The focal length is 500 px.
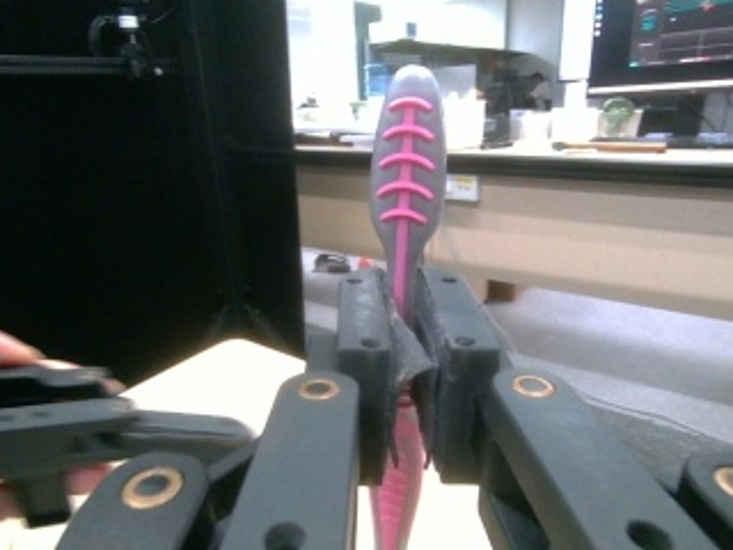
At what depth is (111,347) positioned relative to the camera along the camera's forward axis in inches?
52.61

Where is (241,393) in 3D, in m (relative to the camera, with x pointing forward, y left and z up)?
(0.542, 0.137, -0.129)

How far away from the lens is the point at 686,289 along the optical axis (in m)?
1.33

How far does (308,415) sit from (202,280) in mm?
1564

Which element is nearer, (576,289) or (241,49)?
(241,49)

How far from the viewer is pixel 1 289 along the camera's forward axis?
1097 millimetres

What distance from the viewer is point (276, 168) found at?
4.461ft

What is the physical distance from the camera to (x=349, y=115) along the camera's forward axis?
2.12 meters

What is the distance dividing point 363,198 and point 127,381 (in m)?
0.97

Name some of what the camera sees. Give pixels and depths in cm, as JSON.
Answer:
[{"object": "handle", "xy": [406, 173], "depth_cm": 10.8}]

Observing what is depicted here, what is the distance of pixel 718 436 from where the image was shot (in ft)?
4.47

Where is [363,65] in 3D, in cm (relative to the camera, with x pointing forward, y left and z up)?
(469.3, 3.5, 198.0)

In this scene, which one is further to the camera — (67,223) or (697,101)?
(697,101)

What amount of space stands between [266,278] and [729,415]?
4.588ft

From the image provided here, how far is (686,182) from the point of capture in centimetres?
117.3

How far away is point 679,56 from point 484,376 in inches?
70.99

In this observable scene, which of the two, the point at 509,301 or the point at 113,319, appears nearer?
the point at 113,319

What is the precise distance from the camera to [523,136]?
168.1 cm
